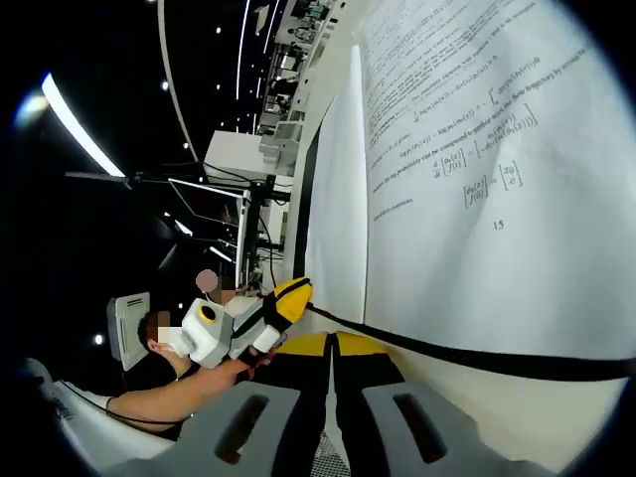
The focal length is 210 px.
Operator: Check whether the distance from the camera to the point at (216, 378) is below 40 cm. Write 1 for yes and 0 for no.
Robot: 1
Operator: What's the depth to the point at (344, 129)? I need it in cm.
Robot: about 17.8 cm
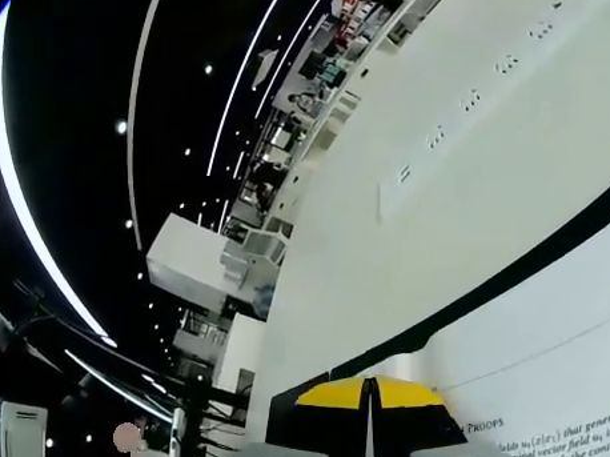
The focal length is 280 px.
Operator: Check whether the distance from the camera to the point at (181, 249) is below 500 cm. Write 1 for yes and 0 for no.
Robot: 1
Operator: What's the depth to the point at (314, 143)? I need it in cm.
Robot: about 265.0 cm
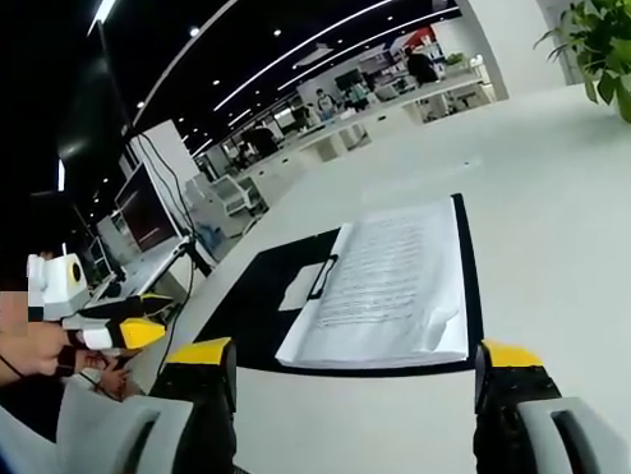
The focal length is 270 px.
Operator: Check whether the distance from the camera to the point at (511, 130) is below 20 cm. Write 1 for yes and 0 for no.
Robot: 0
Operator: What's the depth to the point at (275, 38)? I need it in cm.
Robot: about 374.8 cm
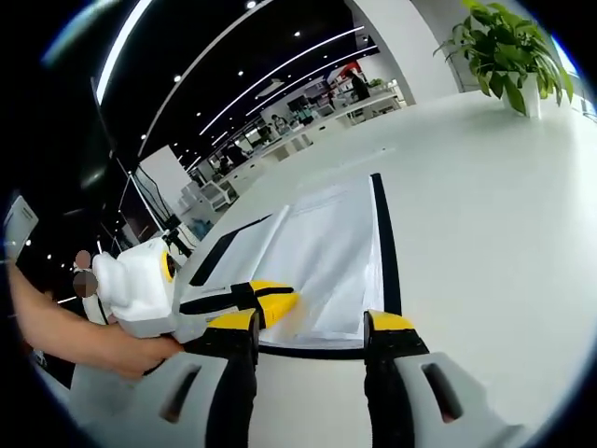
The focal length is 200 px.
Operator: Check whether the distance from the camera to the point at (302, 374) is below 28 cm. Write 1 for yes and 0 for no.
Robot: 1
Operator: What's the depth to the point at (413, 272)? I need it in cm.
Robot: about 16.4 cm
